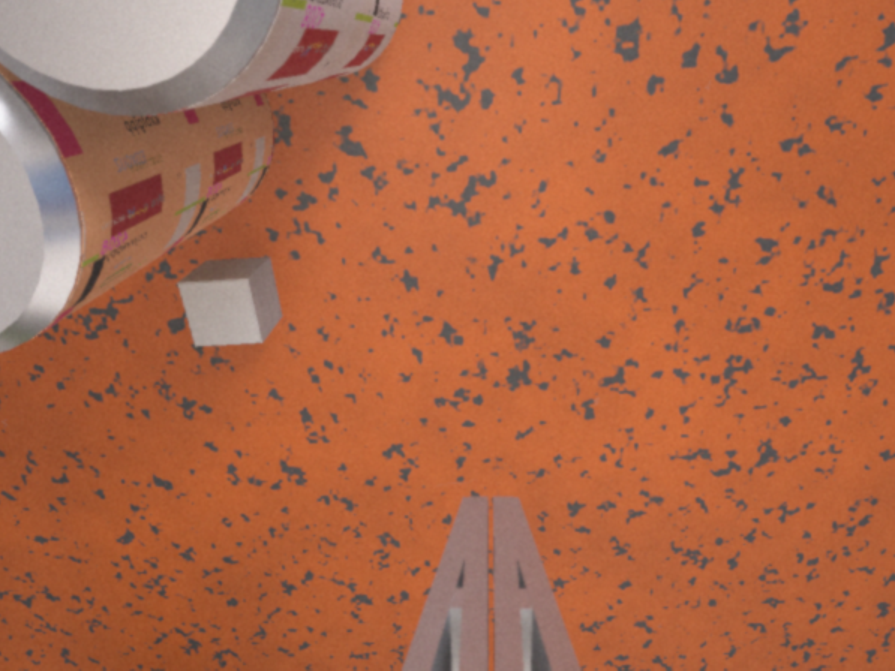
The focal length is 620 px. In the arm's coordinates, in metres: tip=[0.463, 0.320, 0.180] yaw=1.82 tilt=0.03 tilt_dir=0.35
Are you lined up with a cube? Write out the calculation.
Cube: pixel (231, 301)
Where the gripper would land: (488, 245)
Error right in the image ≈ -0.092 m
Error up in the image ≈ -0.013 m
Image right, in the arm's axes = (cos(yaw), sin(yaw)) = (cos(1.82), sin(1.82)) = (-0.247, 0.969)
Image up, in the arm's axes = (-sin(yaw), cos(yaw)) = (-0.969, -0.247)
Move = error right × image right + error up × image up = -0.092 × (-0.247, 0.969) + (-0.013) × (-0.969, -0.247) = (0.035, -0.086) m
Target = tip + move = (0.463, 0.320) + (0.035, -0.086) = (0.498, 0.234) m
Distance to move = √(0.035² + (-0.086)²) = 0.093 m
Lined up (within 0.02 m)? 0.093 ≥ 0.02, so no
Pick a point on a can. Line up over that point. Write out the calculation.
Can: pixel (189, 23)
Where the gripper would land: (488, 245)
Error right in the image ≈ -0.041 m
Error up in the image ≈ 0.074 m
Image right, in the arm's axes = (cos(yaw), sin(yaw)) = (cos(1.82), sin(1.82)) = (-0.247, 0.969)
Image up, in the arm's axes = (-sin(yaw), cos(yaw)) = (-0.969, -0.247)
Move = error right × image right + error up × image up = -0.041 × (-0.247, 0.969) + 0.074 × (-0.969, -0.247) = (-0.062, -0.058) m
Target = tip + move = (0.463, 0.320) + (-0.062, -0.058) = (0.401, 0.262) m
Distance to move = √((-0.062)² + (-0.058)²) = 0.085 m
Lined up already (within 0.02 m)? 0.085 ≥ 0.02, so no
